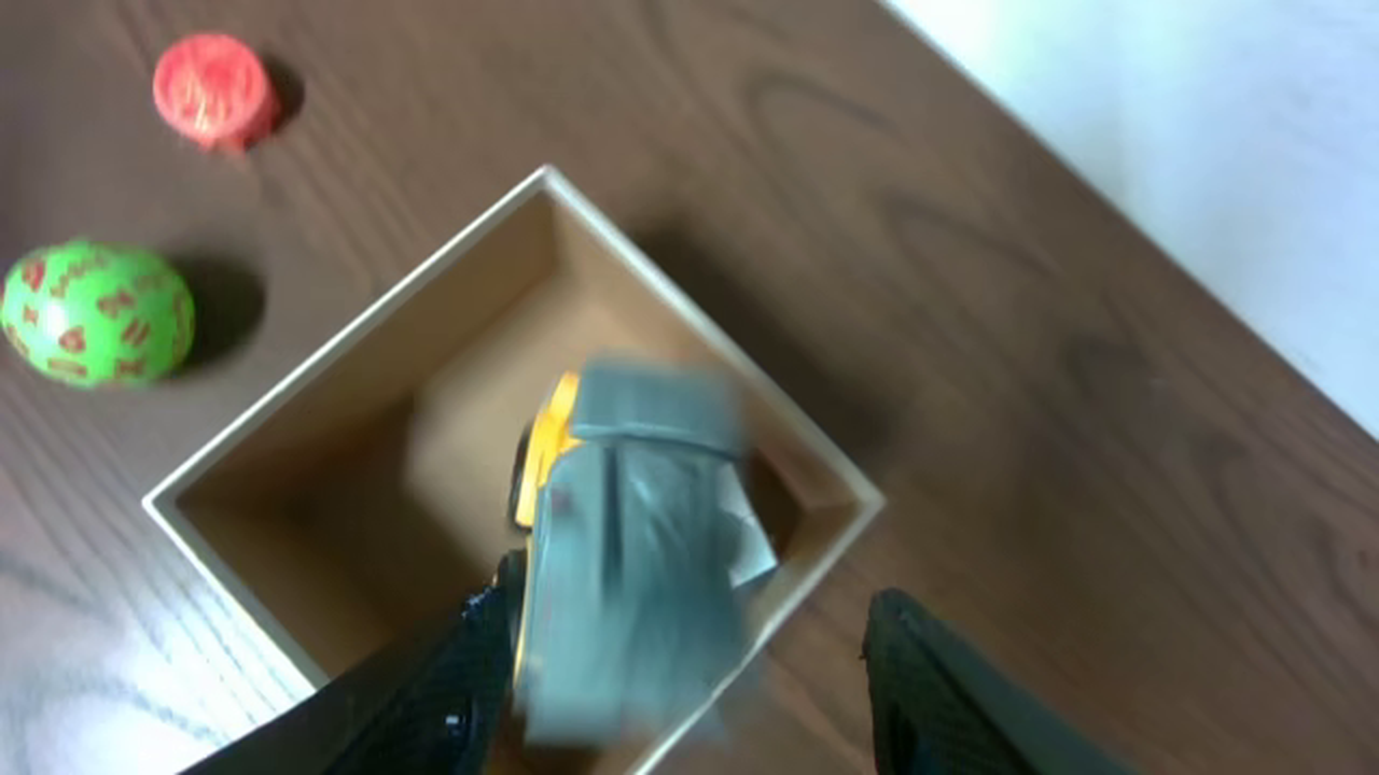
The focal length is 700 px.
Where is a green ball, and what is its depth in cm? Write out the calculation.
Position in the image: (98, 298)
Endpoints: (96, 244), (96, 386)
Apparent size = 386 − 244 = 142 px
True size ≈ 6.1 cm
Distance from the camera = focal length × true size ÷ apparent size = 700 × 6.1 ÷ 142 = 30.1 cm
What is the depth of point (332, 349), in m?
0.25
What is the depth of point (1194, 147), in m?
0.34
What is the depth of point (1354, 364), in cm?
35.6
